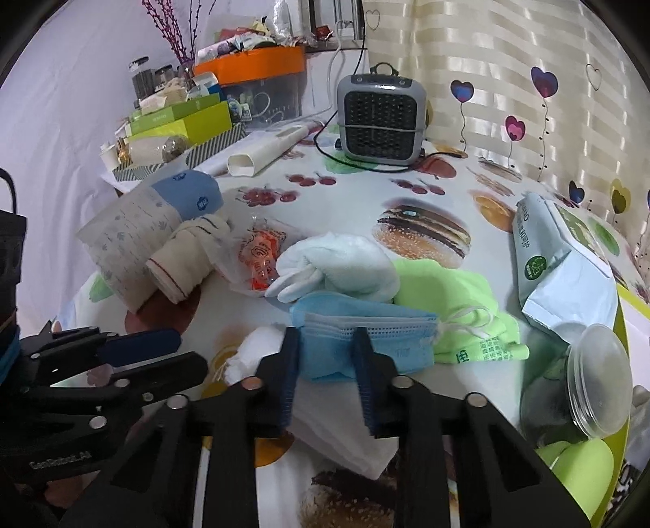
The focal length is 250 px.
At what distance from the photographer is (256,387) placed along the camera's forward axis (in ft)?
0.244

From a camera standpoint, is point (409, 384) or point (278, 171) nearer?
point (409, 384)

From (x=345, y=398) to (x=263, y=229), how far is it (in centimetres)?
13.6

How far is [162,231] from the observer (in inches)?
6.99

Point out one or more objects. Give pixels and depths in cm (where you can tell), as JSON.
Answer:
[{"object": "rolled white towel", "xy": [345, 264], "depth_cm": 14.2}, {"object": "crumpled green cloth", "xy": [459, 297], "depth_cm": 16.5}, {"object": "wipes pack", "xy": [561, 260]}, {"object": "folded blue face mask", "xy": [382, 345], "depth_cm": 12.1}, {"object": "clear jar", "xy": [589, 382]}]

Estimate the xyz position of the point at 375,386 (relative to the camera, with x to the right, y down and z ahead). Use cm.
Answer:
(1.8, 3.9, 7.8)

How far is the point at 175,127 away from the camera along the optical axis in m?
0.374

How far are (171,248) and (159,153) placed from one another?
1.064 feet

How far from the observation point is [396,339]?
123mm

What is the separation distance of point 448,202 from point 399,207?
67mm

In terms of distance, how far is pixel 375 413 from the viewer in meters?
0.067

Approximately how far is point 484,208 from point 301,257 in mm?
242

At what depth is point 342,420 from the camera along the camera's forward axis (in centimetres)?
10.8

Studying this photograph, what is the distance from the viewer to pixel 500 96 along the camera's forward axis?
11.29 inches

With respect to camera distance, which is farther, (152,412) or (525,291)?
(525,291)

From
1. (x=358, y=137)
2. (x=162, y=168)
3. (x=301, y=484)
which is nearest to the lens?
(x=301, y=484)

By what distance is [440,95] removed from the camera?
356 millimetres

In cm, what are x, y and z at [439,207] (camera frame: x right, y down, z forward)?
(13.0, -7.3, 25.3)
